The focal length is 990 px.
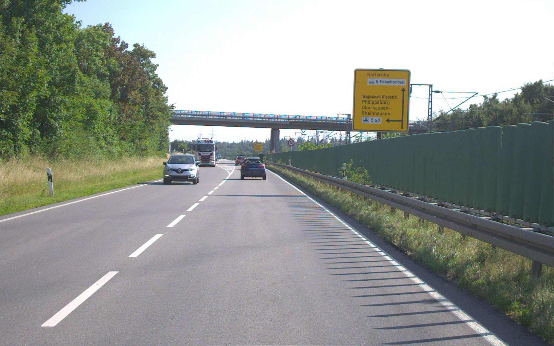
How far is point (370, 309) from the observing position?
32.2ft

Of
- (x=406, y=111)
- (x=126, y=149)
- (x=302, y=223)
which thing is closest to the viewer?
(x=302, y=223)

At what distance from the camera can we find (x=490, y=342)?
8.17 meters

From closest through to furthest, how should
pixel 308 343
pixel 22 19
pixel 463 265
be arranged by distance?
pixel 308 343, pixel 463 265, pixel 22 19

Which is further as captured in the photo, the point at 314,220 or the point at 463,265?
the point at 314,220

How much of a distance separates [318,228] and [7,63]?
22.4 metres

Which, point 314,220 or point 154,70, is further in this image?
point 154,70

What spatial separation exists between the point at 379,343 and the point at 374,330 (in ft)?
1.77

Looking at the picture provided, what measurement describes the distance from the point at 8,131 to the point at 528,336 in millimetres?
36755

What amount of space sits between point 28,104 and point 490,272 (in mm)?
33840

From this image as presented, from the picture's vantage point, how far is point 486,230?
13.2 meters

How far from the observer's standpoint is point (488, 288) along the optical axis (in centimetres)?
1112

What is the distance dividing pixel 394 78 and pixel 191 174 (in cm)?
1644

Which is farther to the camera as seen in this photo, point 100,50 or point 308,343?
point 100,50

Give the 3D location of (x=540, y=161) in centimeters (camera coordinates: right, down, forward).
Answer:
(314, -9, 1174)

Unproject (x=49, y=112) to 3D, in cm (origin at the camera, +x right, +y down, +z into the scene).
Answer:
(-1154, -293, 5057)

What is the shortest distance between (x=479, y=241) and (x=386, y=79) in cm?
2479

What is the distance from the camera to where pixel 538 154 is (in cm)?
1179

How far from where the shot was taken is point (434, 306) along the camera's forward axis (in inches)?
401

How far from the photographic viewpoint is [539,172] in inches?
462

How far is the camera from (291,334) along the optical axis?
844 cm

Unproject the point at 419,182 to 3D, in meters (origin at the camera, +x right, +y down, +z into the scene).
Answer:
(2.98, 0.27, 20.46)

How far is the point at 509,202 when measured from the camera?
1304 centimetres
